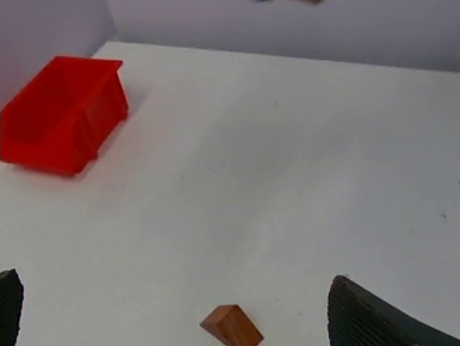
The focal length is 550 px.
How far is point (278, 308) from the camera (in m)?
0.537
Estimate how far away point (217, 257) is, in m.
0.595
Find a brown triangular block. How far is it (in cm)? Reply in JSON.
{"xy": [227, 322], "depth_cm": 50.6}
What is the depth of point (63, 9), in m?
0.875
